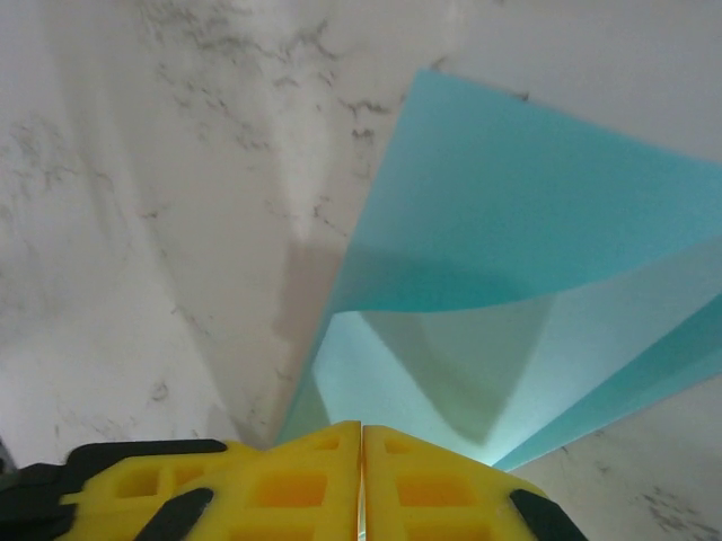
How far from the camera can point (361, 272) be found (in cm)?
11.6

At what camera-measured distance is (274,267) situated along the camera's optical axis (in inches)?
5.32

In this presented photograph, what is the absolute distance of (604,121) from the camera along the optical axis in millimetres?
81

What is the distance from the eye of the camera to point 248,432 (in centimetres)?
14.7

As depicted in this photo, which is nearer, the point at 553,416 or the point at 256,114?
the point at 553,416

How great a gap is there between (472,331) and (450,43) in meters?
0.06

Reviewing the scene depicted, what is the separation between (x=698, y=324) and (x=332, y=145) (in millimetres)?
90

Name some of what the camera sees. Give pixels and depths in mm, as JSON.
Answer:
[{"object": "sheet", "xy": [519, 248], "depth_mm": 91}]

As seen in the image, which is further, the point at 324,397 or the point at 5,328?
the point at 5,328

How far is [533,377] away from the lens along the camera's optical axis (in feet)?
0.29

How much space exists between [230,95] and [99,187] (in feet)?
0.32

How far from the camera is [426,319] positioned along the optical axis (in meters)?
0.10

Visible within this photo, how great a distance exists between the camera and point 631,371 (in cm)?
8.0

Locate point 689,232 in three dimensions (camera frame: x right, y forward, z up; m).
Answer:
(0.056, 0.074, 0.007)

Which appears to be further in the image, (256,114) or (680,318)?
(256,114)

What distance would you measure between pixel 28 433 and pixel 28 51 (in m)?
0.22

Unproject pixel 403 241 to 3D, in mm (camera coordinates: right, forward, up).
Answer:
(10, 107, 8)

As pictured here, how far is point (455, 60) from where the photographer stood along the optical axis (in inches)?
3.85
